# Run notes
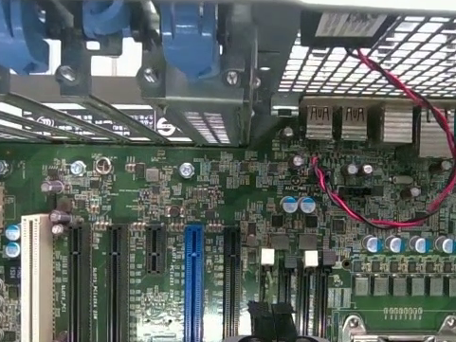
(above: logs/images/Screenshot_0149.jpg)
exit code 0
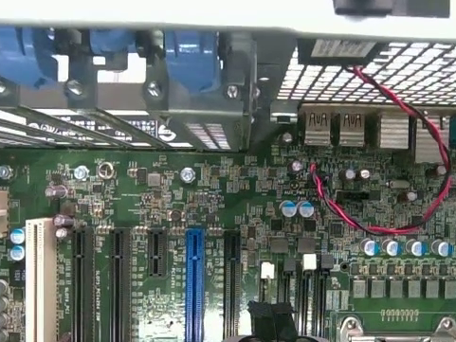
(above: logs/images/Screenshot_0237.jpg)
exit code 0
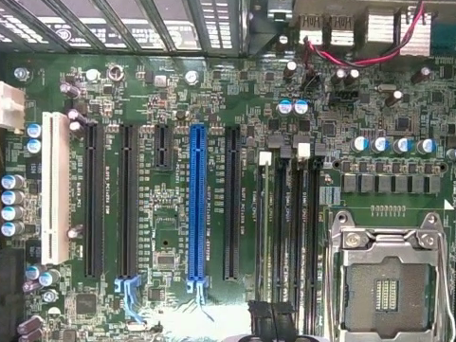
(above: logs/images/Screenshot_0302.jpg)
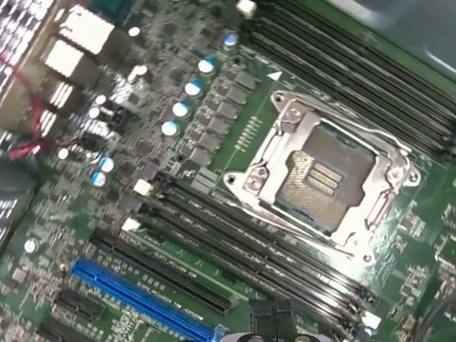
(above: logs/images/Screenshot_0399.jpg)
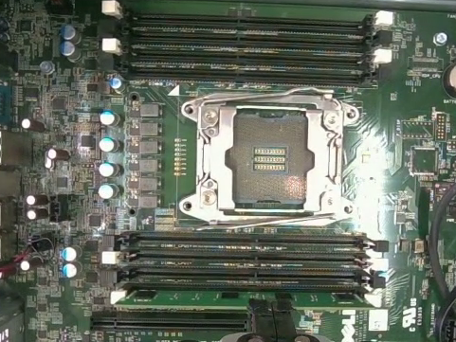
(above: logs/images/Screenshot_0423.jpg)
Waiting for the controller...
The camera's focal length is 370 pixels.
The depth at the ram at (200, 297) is 20.6 centimetres.
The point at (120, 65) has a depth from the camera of 21.4 centimetres.
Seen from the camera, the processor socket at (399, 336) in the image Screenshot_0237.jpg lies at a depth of 19.7 centimetres.
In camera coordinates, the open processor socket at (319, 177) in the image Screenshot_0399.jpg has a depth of 22.0 centimetres.
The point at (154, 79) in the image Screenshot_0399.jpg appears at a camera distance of 22.8 centimetres.
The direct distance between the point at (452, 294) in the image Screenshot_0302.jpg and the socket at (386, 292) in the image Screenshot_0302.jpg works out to 4.4 centimetres.
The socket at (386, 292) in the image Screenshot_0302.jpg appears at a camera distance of 21.8 centimetres.
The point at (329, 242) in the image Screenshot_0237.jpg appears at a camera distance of 20.5 centimetres.
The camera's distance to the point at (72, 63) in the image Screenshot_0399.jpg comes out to 20.1 centimetres.
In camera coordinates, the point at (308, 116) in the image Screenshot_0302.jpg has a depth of 22.7 centimetres.
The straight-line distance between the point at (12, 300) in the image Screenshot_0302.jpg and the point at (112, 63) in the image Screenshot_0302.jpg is 14.8 centimetres.
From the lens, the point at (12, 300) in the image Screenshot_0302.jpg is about 21.4 centimetres away.
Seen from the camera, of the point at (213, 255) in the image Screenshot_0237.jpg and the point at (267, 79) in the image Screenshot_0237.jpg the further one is the point at (213, 255) in the image Screenshot_0237.jpg.
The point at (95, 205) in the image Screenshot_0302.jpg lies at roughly 22.7 centimetres from the camera.
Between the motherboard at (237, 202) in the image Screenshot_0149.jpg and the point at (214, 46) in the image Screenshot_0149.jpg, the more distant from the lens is the motherboard at (237, 202) in the image Screenshot_0149.jpg.
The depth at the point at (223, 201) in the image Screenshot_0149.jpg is 20.5 centimetres.
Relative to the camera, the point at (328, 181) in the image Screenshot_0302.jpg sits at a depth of 22.5 centimetres.
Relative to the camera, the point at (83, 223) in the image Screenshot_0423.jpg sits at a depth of 22.4 centimetres.
